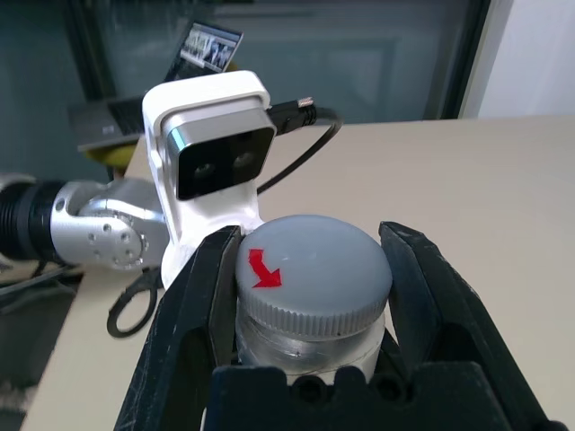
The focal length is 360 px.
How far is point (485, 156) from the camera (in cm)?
59.0
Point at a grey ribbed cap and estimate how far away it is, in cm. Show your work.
Position in the image: (314, 265)
Endpoints: (237, 271), (391, 282)
Span in the image = sqrt((391 - 237)^2 + (282 - 271)^2) = 154 px
True span: about 4.6 cm
Depth = focal length * true span / span in the image = 360 * 4.6 / 154 = 10.8 cm
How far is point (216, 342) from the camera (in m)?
0.08
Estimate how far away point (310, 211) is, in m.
0.46
